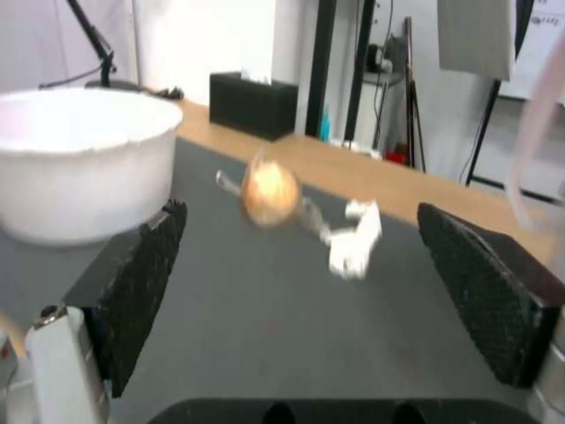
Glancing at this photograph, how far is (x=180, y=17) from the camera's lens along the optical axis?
2.897 feet

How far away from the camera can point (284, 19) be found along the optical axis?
0.791 metres

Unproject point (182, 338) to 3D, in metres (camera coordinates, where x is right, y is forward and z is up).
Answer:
(-0.088, 0.249, -0.085)

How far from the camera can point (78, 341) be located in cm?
6.4

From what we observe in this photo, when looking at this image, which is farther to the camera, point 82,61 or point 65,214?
point 82,61

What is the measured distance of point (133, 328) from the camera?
83 mm

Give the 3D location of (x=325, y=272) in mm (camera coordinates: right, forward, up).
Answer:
(49, 336, -55)

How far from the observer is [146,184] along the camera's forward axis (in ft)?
1.119

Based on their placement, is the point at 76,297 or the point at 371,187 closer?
the point at 76,297

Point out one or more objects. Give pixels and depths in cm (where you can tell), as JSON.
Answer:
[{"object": "clear-wrapped yellowish ball", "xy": [269, 190]}, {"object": "white bowl", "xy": [83, 159], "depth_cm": 27.8}, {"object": "crumpled white wrapper", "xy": [352, 245], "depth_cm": 35.3}]

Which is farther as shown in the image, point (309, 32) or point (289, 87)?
point (309, 32)

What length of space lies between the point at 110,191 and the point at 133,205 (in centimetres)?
3.1

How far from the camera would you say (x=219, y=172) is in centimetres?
49.6

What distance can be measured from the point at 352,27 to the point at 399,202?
3.395 ft

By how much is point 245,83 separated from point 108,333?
67.1 cm

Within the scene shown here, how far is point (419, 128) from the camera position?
97.89 inches

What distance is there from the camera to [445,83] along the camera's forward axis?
2405 mm
